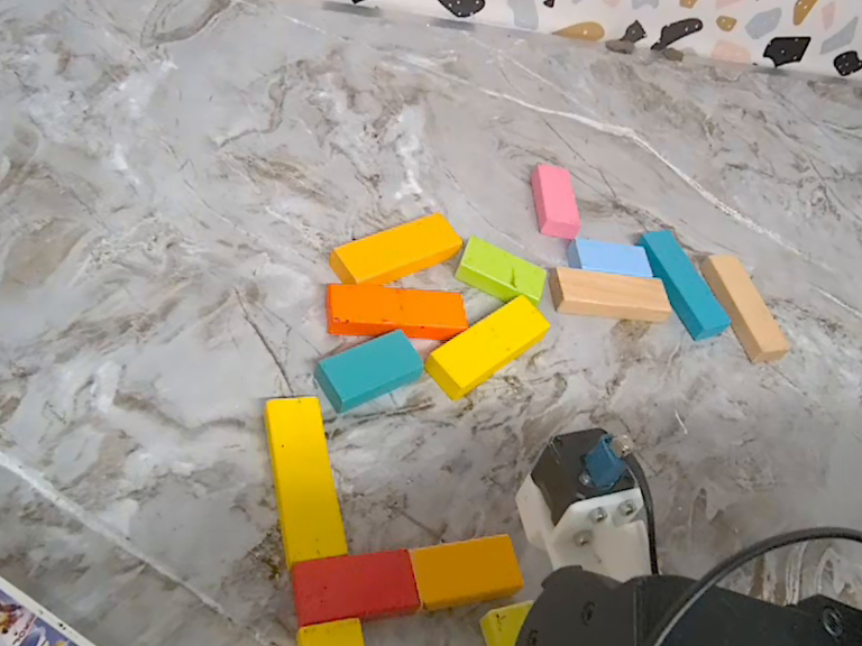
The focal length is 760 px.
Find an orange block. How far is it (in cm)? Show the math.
Position in the image: (367, 307)
Edges: (328, 308), (467, 315)
Apparent span = sqrt((467 - 328)^2 + (315 - 308)^2) = 139 px
Real span: about 8.9 cm
Distance from the camera = focal length * real span / apparent span = 760 * 8.9 / 139 = 48.7 cm
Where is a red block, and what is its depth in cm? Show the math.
Position in the image: (359, 583)
Edges: (295, 594), (415, 579)
Apparent span = sqrt((415 - 295)^2 + (594 - 579)^2) = 121 px
Real span: about 6.1 cm
Distance from the camera = focal length * real span / apparent span = 760 * 6.1 / 121 = 38.3 cm
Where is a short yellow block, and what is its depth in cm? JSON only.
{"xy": [509, 331], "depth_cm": 49.3}
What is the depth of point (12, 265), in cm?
42.8
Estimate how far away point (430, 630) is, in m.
0.393
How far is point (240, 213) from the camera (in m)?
0.494
